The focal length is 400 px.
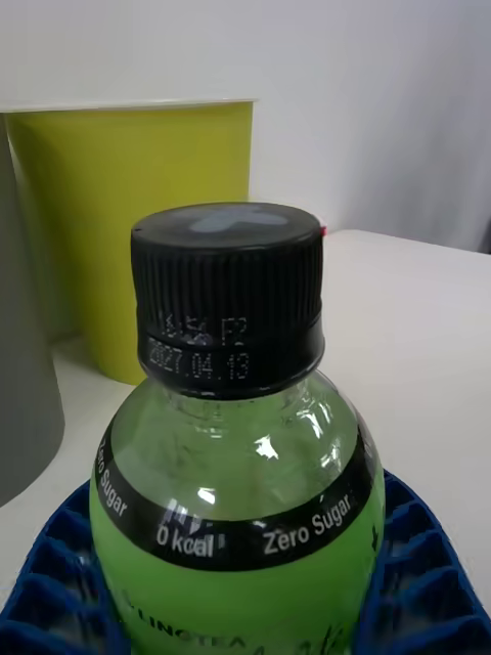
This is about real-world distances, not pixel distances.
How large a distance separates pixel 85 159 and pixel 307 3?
473 mm

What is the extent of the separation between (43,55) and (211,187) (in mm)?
224

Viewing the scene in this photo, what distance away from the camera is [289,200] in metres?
0.651

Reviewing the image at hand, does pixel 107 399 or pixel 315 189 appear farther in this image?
pixel 315 189

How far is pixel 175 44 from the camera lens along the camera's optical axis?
17.25 inches

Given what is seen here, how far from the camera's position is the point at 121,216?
28.2 centimetres

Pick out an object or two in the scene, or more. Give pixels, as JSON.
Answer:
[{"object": "black cap", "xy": [227, 291]}]

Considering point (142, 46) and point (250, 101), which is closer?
point (250, 101)

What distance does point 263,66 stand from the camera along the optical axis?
1.729ft

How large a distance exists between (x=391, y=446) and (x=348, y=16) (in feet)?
2.067

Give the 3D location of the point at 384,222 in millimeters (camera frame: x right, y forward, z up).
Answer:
(293, 840, 224)

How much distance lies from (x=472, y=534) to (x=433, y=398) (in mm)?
126

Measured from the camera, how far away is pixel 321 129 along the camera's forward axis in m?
0.637

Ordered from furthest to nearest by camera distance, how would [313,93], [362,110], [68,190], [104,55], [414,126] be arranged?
1. [414,126]
2. [362,110]
3. [313,93]
4. [104,55]
5. [68,190]

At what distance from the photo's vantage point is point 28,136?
0.847 feet

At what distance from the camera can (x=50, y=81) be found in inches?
14.55

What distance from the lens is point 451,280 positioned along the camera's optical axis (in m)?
0.549

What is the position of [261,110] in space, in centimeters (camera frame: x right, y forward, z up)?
(2.4, 54.9, 30.2)
